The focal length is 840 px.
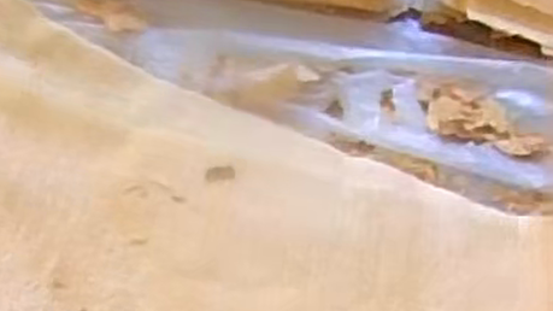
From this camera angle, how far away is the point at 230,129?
0.60 m

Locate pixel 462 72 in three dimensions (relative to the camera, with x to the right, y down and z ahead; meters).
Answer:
(0.139, -0.063, 0.653)

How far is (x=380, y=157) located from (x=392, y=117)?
0.114ft

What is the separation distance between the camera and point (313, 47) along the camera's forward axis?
0.66 m

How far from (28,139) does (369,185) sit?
228mm

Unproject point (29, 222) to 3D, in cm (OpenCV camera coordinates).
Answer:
(-15.1, 4.1, 50.5)

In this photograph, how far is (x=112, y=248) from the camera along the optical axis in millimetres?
511

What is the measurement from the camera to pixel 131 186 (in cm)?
54.7

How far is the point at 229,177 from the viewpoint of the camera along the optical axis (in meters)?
0.56

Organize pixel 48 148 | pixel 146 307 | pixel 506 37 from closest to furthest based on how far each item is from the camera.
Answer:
pixel 146 307 → pixel 48 148 → pixel 506 37

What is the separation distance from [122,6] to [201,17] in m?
0.07

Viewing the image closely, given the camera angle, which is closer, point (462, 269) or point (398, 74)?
point (462, 269)

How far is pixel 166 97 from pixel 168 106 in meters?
0.01

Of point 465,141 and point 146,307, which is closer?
point 146,307

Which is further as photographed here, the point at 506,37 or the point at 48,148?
the point at 506,37

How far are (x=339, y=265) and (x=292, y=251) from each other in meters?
0.03

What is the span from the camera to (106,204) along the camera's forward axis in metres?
0.53

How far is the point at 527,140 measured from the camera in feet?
2.02

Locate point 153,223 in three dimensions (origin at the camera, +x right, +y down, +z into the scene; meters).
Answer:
(-0.078, 0.043, 0.530)

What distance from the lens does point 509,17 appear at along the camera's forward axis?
67.8 cm

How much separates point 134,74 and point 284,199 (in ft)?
0.51

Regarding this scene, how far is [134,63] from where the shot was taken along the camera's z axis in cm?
62.5

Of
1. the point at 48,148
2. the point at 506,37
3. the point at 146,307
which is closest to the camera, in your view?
the point at 146,307
